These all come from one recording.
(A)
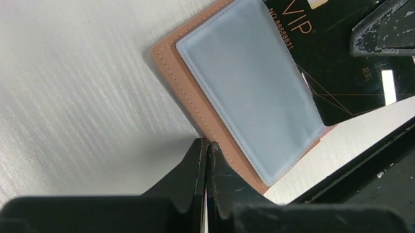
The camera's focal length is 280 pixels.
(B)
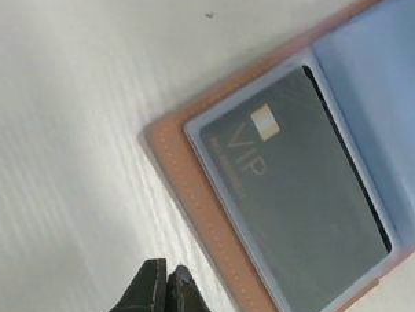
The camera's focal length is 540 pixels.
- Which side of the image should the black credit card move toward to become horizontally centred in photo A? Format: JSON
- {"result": "left"}
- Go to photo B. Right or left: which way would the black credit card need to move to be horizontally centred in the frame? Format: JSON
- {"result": "left"}
